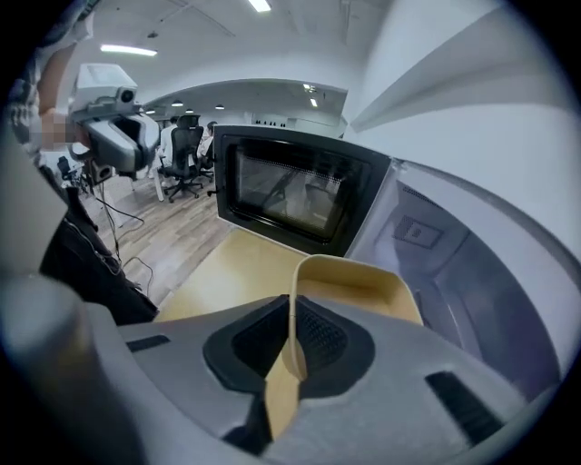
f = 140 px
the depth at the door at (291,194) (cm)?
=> 28.0
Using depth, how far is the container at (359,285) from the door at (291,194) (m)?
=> 0.208
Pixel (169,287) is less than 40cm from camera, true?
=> no
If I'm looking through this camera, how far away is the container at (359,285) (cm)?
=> 15.3
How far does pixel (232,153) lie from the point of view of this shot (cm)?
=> 26.4
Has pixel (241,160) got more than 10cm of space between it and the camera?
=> yes
